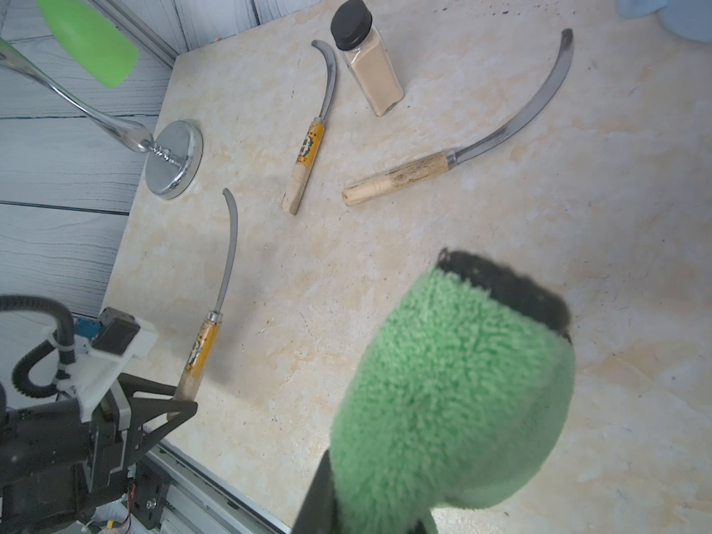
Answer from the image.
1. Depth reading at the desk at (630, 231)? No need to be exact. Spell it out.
Twenty-five centimetres.
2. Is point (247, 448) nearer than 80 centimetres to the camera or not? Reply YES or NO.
YES.
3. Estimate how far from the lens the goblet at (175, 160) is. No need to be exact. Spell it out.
Fifty-eight centimetres.
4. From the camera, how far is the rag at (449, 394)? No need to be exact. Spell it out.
Six centimetres.
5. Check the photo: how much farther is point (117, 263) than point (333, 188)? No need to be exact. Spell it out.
Twenty-four centimetres.
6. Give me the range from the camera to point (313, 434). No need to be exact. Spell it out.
Thirty-four centimetres.
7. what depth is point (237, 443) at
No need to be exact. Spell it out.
Thirty-nine centimetres.
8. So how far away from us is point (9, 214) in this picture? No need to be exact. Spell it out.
Fifty-three centimetres.
